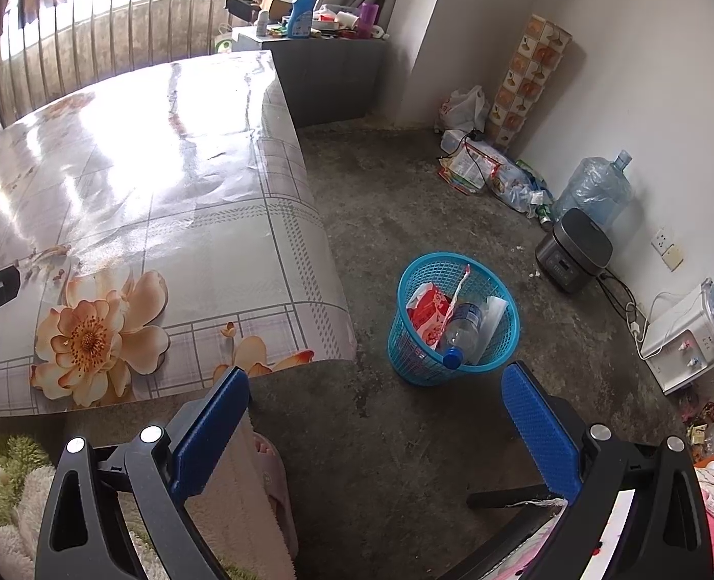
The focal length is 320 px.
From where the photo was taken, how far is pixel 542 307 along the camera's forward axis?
0.90 m

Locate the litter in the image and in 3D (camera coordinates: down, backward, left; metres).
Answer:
(499, 173), at (-0.488, -1.162, -0.595)

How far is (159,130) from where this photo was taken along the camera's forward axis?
27.6 centimetres

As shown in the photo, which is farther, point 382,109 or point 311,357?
point 382,109

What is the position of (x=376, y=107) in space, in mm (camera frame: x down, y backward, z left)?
(-913, -1385, -87)

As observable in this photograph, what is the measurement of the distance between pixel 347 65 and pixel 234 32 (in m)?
0.52

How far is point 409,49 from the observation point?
106.3 centimetres

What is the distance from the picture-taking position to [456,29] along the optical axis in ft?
3.15

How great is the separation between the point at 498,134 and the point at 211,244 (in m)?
1.55

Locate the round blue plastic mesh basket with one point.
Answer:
[453, 319]

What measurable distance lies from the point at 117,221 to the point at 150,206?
33 mm

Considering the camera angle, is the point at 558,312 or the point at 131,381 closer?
the point at 131,381

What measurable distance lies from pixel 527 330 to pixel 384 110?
1183mm

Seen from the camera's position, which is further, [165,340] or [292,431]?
[292,431]

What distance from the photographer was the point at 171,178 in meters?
0.24

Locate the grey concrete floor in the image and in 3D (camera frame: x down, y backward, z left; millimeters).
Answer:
(427,189), at (-377, -1113, -262)

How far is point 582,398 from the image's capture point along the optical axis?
73.2cm

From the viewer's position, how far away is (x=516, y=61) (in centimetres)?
99.9

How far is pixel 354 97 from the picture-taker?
1.22m

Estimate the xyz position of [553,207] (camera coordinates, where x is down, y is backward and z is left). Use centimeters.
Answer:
(-36.5, -116.2, -86.6)
